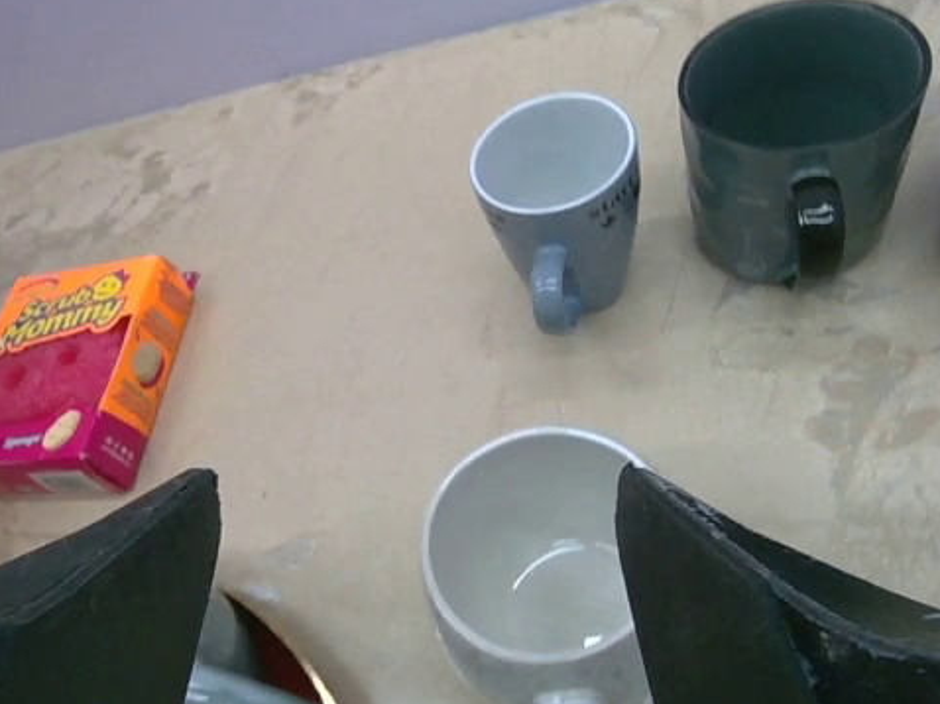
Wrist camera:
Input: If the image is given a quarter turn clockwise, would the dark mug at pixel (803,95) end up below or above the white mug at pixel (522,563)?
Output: below
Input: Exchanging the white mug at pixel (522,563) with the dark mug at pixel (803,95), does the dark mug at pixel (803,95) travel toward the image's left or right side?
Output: left
